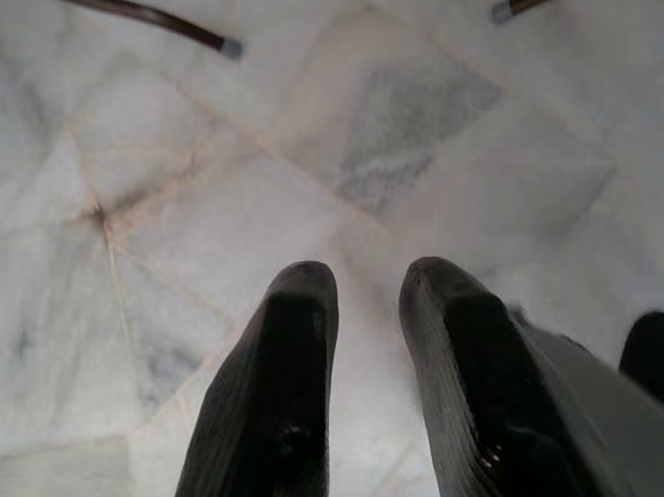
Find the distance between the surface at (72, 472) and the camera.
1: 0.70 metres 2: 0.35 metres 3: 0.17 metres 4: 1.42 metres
1
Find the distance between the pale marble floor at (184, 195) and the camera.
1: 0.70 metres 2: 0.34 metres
1
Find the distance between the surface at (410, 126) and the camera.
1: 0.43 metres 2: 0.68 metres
2
